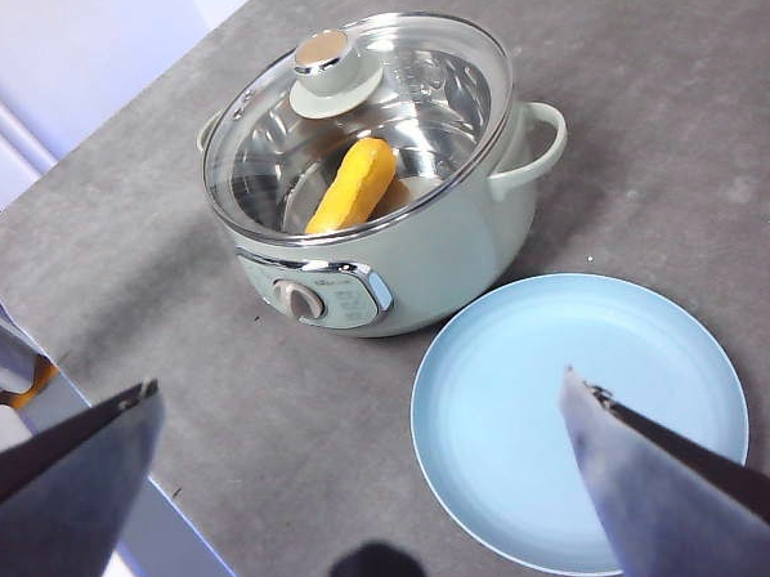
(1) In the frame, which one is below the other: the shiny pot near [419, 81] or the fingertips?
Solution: The fingertips appear below the shiny pot near [419, 81] in the frame.
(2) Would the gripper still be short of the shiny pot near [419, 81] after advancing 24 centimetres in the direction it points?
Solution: yep
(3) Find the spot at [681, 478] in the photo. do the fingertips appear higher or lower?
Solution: The fingertips are higher in the photo.
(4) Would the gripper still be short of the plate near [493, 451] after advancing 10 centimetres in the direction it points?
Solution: yep
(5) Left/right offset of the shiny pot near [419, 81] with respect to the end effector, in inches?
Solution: Best guess: 1.6 inches to the right.
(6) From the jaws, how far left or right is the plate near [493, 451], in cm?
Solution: Roughly 8.3 centimetres to the right for the plate near [493, 451].
